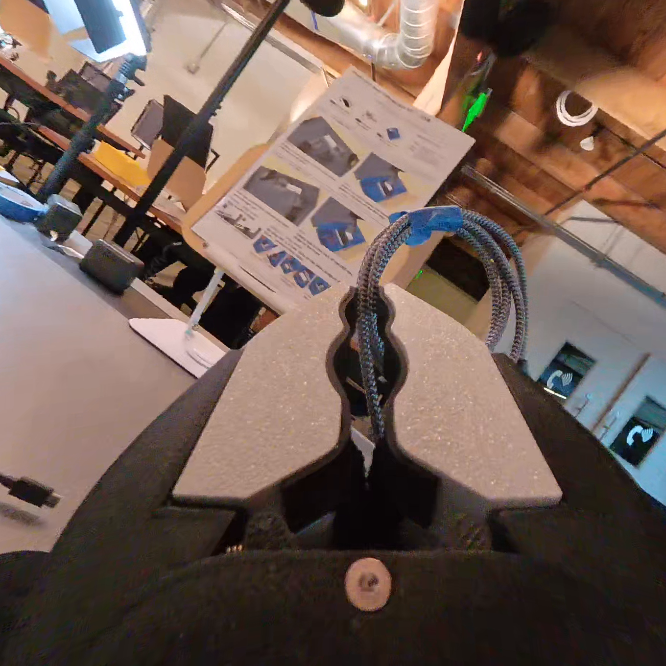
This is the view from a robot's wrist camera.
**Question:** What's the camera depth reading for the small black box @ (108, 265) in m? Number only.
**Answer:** 0.69

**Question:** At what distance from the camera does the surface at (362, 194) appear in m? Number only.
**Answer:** 0.66

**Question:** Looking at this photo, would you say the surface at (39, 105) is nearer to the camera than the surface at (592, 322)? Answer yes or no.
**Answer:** yes

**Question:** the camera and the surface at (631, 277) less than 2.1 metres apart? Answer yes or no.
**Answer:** no

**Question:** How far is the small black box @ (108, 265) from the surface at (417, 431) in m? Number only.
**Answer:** 0.74

